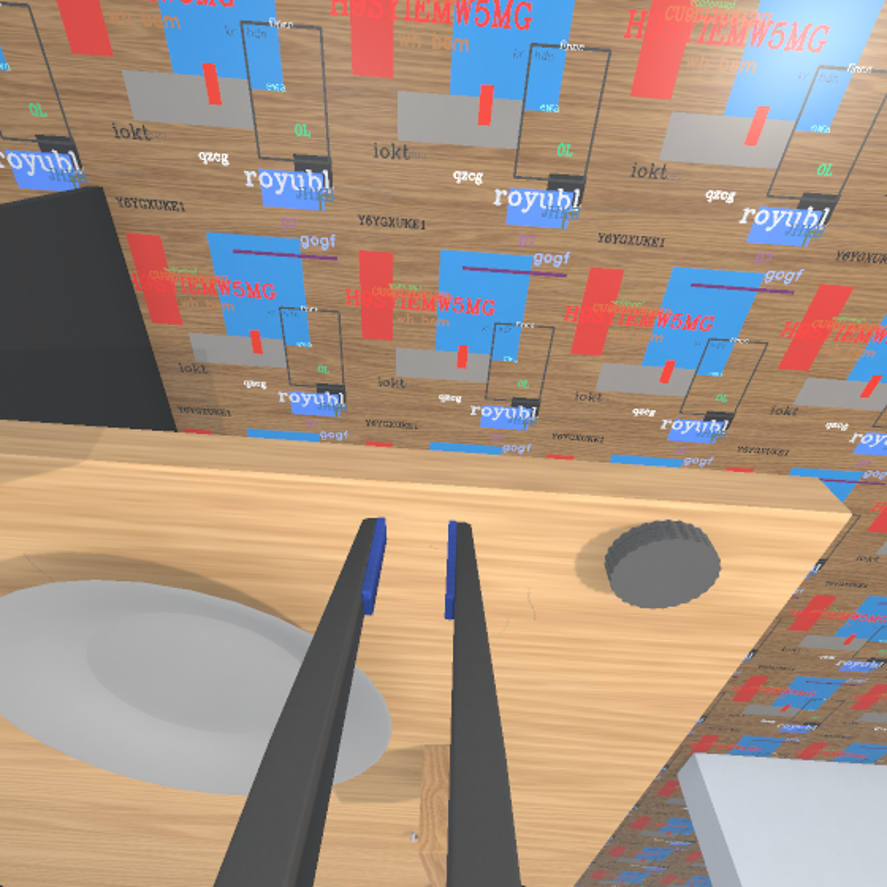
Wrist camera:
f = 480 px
<question>Are the jaws nearer the plate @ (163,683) or the cap? Tell me briefly.</question>
<answer>That would be the cap.</answer>
<question>Where along the depth axis is pixel (609,768), counting from the camera (inches)? Tell me briefly.</question>
<answer>Depth: 14.5 inches.</answer>
<question>Advance the TCP 6 inches along its approach direction: would it remain short of pixel (621,721)? Reply YES or NO.</question>
<answer>NO</answer>
<question>Pixel (563,488): how far in front of the fingers, along the direction the hand points (inches)? Tell me briefly.</question>
<answer>3.5 inches forward.</answer>
